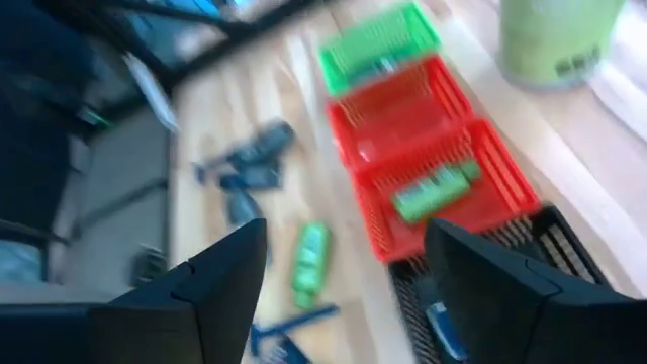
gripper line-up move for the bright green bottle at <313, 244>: Left 2.0 centimeters; down 15.2 centimeters.
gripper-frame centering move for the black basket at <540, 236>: Right 19.2 centimeters; down 9.9 centimeters.
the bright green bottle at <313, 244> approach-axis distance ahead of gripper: 24.5 centimeters.
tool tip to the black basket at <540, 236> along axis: 17.0 centimeters.
